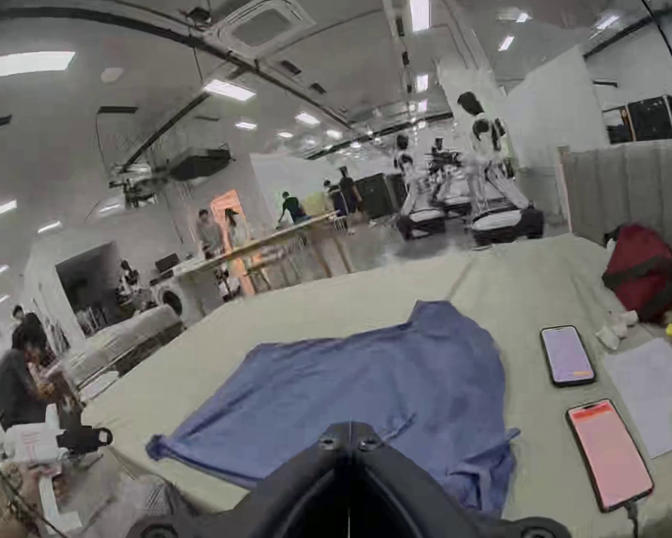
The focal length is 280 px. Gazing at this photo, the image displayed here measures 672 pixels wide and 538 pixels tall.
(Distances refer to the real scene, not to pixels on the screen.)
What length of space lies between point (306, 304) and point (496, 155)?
6.986ft

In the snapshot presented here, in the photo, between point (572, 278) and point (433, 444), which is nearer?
point (433, 444)

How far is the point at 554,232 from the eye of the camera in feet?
7.62

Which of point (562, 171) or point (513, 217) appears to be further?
point (513, 217)

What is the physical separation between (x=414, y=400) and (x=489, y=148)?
7.888 feet

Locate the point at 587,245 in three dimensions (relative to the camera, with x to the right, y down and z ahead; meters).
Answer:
(0.876, -0.121, 0.705)

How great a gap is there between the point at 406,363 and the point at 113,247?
810.8cm

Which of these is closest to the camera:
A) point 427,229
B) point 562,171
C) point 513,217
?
point 562,171

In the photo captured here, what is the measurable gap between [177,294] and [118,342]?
1.21 m

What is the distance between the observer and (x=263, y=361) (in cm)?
69.9

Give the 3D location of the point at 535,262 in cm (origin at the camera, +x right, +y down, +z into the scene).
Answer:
(65.4, -4.3, 76.0)

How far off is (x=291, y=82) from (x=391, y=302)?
901.8 cm

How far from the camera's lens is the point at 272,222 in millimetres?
7469

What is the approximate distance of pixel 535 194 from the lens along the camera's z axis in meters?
3.04

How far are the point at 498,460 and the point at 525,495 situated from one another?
59 millimetres

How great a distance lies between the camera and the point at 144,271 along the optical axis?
6.44 m

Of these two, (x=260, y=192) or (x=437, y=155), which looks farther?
(x=260, y=192)

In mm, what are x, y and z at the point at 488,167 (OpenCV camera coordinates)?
(1371, -973, 2193)

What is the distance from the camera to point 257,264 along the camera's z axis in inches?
142.01

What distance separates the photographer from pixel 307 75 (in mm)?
7263

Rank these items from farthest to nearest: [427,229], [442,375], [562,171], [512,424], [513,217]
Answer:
[427,229] → [513,217] → [562,171] → [442,375] → [512,424]

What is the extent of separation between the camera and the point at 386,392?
438 mm

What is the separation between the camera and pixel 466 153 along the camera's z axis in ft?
6.90
